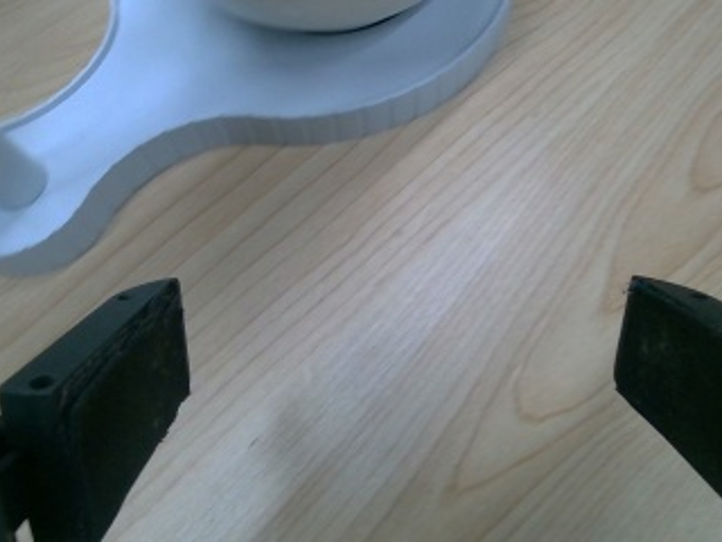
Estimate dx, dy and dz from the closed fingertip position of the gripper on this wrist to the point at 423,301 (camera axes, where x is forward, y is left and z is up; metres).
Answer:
(0.041, -0.013, -0.002)

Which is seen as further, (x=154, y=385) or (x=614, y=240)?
(x=614, y=240)

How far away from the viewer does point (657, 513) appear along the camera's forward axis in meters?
0.13

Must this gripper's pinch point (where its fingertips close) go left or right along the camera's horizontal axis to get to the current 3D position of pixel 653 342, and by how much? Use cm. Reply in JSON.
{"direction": "right", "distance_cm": 4.4}

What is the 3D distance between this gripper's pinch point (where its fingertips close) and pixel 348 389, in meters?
0.04

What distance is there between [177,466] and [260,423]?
0.087 feet

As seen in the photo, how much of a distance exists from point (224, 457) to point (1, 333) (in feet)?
0.29

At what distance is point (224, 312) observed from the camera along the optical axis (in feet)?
0.51

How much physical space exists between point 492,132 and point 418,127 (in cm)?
2.7

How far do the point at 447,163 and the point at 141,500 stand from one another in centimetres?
14.4

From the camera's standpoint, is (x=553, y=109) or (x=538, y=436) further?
(x=553, y=109)

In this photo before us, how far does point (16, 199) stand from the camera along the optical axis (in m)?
0.16

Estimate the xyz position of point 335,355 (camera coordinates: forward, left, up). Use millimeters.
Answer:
(149, 8, -26)

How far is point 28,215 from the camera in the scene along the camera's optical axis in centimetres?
16.0

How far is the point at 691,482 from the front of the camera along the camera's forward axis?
13.1cm

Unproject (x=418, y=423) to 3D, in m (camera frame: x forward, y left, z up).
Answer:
(0.140, -0.016, -0.044)

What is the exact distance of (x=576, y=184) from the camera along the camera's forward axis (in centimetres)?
16.9

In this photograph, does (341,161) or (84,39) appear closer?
(341,161)

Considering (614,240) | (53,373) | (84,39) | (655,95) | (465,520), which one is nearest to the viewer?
(53,373)

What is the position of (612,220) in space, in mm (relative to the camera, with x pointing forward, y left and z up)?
(163, -83, 17)

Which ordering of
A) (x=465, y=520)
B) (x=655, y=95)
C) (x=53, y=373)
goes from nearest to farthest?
(x=53, y=373) < (x=465, y=520) < (x=655, y=95)

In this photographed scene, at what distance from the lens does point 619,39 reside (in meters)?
0.19

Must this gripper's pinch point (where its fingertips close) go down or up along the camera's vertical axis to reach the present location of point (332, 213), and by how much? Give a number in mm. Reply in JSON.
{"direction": "up", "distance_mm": 27}

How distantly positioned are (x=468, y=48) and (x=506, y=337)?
10.6 centimetres

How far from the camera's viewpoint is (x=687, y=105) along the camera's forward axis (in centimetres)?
17.9

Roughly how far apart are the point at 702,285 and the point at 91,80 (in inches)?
8.84

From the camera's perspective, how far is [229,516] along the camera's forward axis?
0.13 meters
